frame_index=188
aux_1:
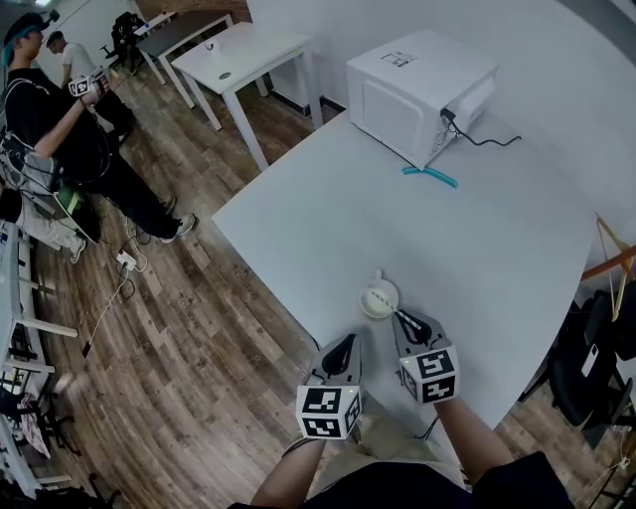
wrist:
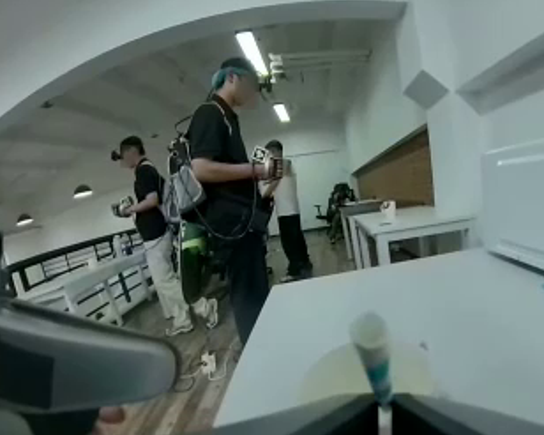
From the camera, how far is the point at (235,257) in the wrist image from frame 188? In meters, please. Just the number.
1.29
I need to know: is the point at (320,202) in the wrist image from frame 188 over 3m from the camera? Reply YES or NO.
YES
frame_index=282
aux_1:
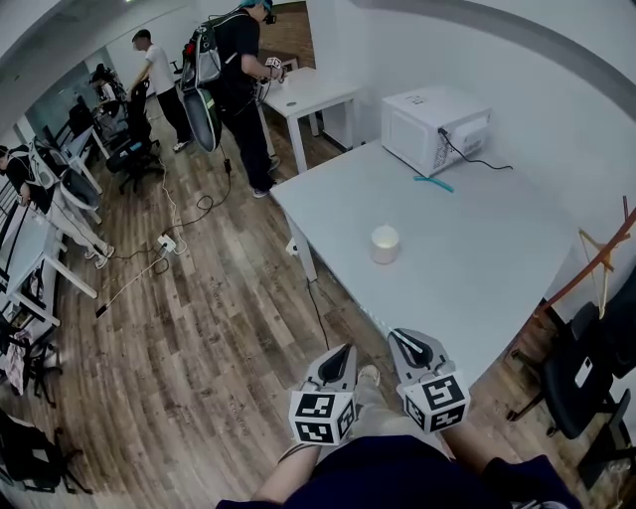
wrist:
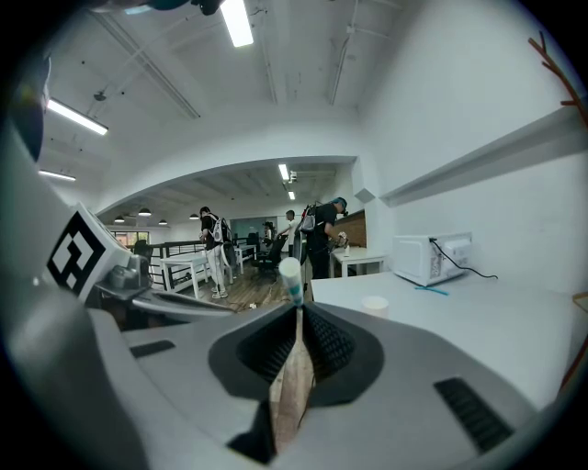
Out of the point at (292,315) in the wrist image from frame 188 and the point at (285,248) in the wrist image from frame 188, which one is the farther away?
point at (285,248) in the wrist image from frame 188
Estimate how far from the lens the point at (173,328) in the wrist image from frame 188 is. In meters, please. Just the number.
2.45
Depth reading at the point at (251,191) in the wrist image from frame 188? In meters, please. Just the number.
1.31
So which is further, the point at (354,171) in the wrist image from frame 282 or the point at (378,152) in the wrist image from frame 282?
point at (354,171) in the wrist image from frame 282
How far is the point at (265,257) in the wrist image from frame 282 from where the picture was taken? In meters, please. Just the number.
3.19
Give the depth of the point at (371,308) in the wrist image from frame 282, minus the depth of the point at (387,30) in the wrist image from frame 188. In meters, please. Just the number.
-2.13
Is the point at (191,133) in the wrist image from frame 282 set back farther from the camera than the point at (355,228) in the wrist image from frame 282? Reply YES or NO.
NO
